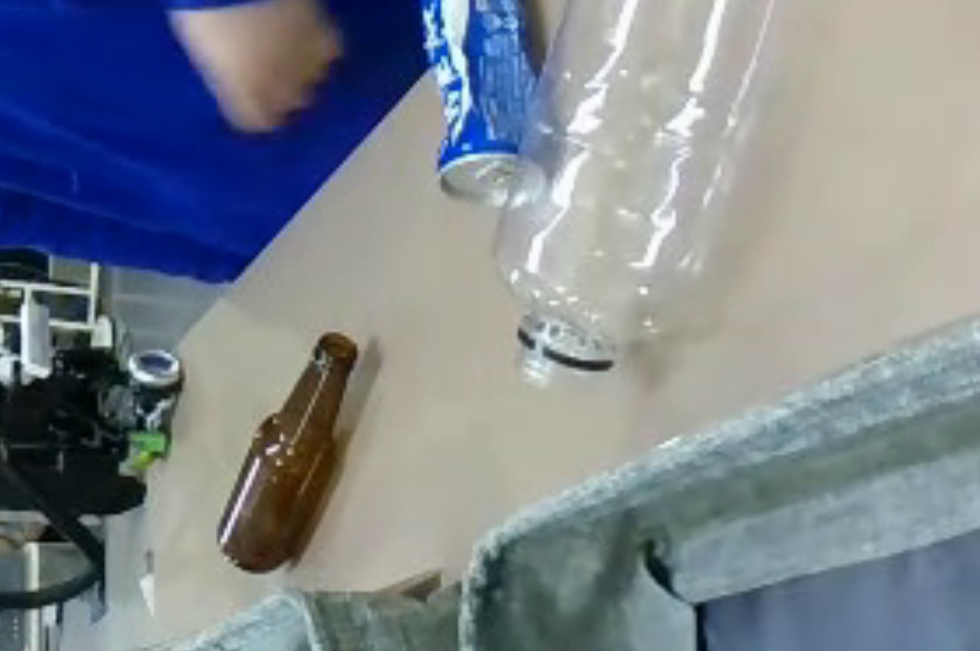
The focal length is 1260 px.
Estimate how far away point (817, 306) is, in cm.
41.9
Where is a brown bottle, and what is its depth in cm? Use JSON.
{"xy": [285, 470], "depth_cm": 81.2}
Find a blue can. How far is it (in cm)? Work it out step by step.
Position in the image: (474, 5)
Edge pixels: (440, 78), (531, 67)
Size in pixels = sqrt((531 - 440)^2 + (78 - 67)^2) = 92 px
Real size: about 4.4 cm
Distance = focal length * real size / size in pixels = 1260 * 4.4 / 92 = 60.3 cm
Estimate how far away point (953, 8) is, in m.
0.356
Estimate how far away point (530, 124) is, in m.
0.578
